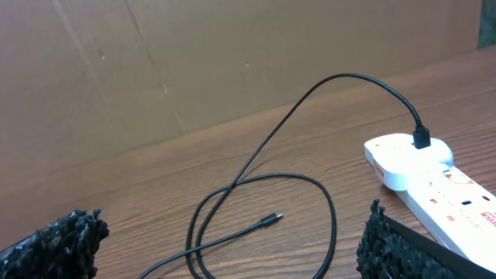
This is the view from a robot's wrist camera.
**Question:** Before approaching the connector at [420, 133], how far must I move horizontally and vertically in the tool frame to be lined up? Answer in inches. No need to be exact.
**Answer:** The gripper should go 7 inches to the right and 2 inches down.

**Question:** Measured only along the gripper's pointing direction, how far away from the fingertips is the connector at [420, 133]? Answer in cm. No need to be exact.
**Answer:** 18 centimetres from the fingertips.

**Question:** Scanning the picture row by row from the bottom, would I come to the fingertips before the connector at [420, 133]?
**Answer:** Yes.

